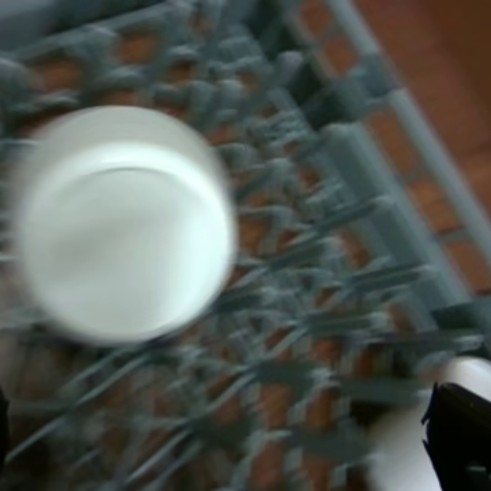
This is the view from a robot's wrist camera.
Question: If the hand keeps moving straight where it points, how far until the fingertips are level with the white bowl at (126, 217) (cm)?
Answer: The axial distance from the jaws to the white bowl at (126, 217) is 10 centimetres.

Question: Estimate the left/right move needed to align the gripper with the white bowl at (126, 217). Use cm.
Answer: Centering the tool tip on the white bowl at (126, 217) calls for a sideways translation of 4 centimetres to the left.

